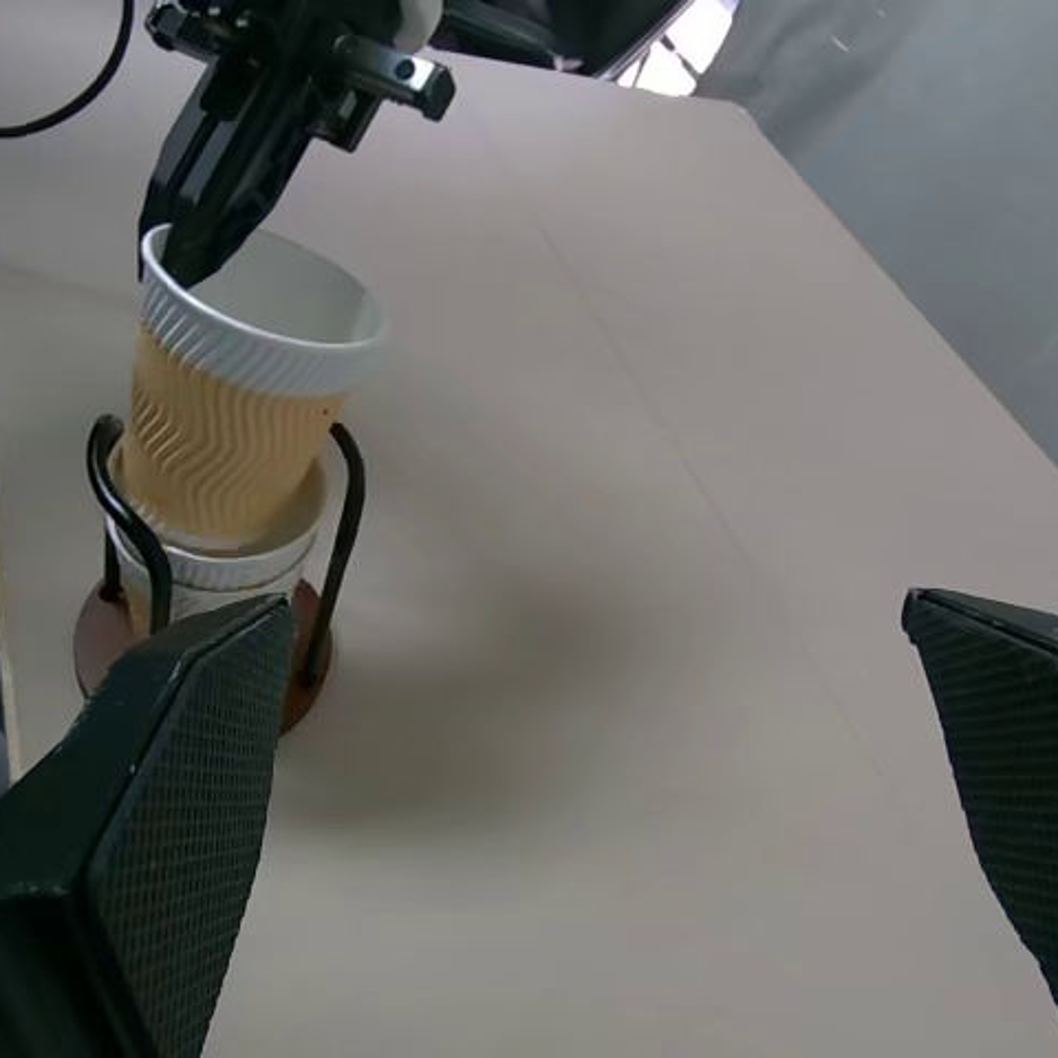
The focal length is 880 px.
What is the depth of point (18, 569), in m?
0.363
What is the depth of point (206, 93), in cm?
25.4
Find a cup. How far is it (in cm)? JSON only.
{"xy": [247, 358], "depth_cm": 23.2}
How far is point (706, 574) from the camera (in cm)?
50.7
